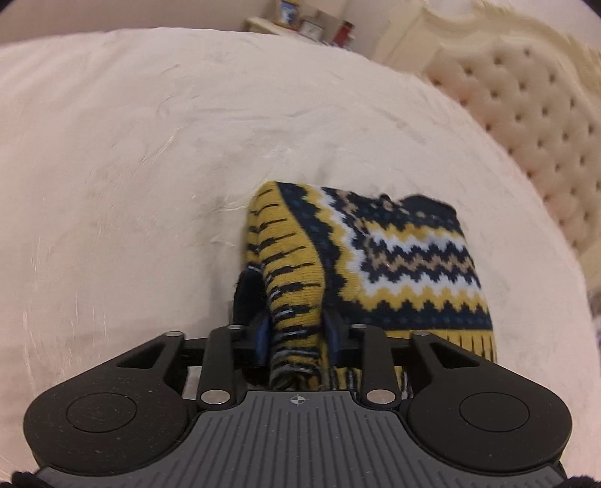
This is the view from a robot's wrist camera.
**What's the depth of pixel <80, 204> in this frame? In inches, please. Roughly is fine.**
I'd estimate 4 inches.

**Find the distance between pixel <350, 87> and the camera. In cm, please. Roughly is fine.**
Close to 43 centimeters.

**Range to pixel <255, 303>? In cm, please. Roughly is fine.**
It's about 13 centimeters away.

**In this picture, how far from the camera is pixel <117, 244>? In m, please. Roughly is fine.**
Roughly 0.11 meters.

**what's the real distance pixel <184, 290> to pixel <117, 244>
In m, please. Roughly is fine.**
Just about 0.04 meters.

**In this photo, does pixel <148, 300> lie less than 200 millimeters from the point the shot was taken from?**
Yes

